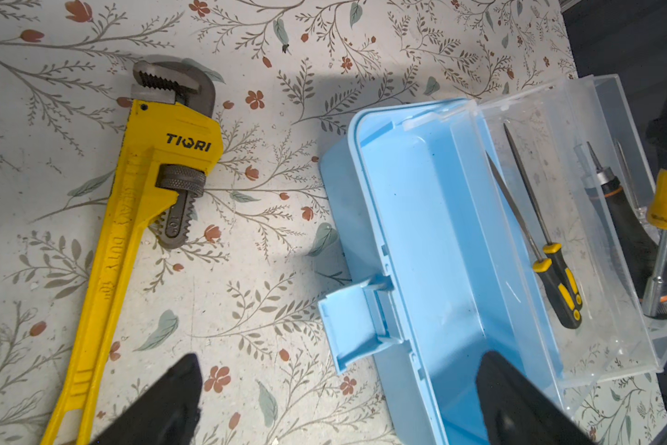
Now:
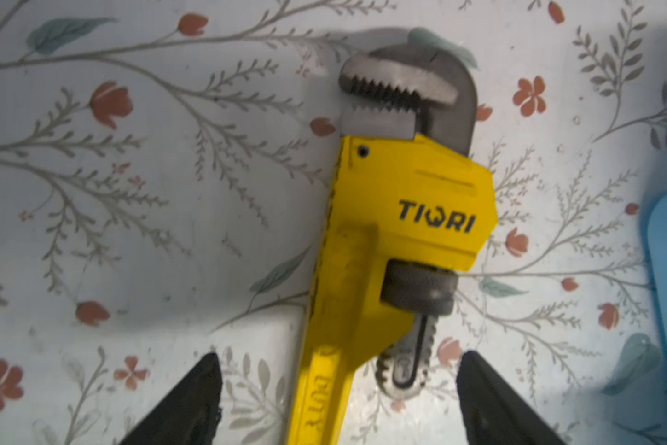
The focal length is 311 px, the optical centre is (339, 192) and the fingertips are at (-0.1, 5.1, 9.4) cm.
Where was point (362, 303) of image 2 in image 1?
[143, 188]
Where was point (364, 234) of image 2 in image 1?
[145, 150]
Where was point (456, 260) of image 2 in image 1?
[201, 164]
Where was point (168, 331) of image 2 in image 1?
out of view
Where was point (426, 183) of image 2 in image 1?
[182, 125]
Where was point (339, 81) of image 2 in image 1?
[133, 76]
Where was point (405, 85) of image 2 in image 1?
[169, 78]
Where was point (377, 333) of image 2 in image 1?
[154, 204]
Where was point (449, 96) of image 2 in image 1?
[194, 86]
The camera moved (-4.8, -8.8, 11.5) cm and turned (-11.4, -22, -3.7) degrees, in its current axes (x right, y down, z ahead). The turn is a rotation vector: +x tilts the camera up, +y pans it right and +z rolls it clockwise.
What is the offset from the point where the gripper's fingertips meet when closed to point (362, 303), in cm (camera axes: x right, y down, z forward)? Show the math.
Match in image 1: (143, 188)
Lens distortion: small
Corrected for the turn = (143, 188) rotated by (11.4, 22, 3.7) degrees = (283, 122)
Parallax in y = 122 − 303 = -181 px
Pixels from centre = 122 − 192 = -70 px
Depth = (focal length × move down − pixels from centre × move ahead) / parallax = (311 × (-8.8) − (-70) × 11.5) / (-181) = (-2736.8 − (-805)) / (-181) = -1931.8 / (-181) = 10.7 cm
Right of the camera ≈ 0.8 cm
Down from the camera ≈ 3.6 cm
Offset = (right, down, depth) − fingertips = (0.8, 3.6, 10.7) − (-0.1, 5.1, 9.4) = (0.9, -1.5, 1.3) cm
Would closing now pinch that exact spot? no
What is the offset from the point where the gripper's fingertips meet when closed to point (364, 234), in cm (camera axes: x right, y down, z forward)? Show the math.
Match in image 1: (145, 150)
Lens distortion: small
Corrected for the turn = (145, 150) rotated by (11.4, 22, 3.7) degrees = (284, 87)
Parallax in y = 87 − 234 = -147 px
Pixels from centre = 87 − 192 = -105 px
Depth = (focal length × move down − pixels from centre × move ahead) / parallax = (311 × (-8.8) − (-105) × 11.5) / (-147) = (-2736.8 − (-1207.5)) / (-147) = -1529.3 / (-147) = 10.4 cm
Right of the camera = (x − centre x) × depth / focal length = (364 − 339) × 10.4 / 311 = 0.8 cm
Down from the camera = (y − centre y) × depth / focal length = (234 − 192) × 10.4 / 311 = 1.4 cm
Offset = (right, down, depth) − fingertips = (0.8, 1.4, 10.4) − (-0.1, 5.1, 9.4) = (0.9, -3.7, 1.0) cm
Would closing now pinch that exact spot? no
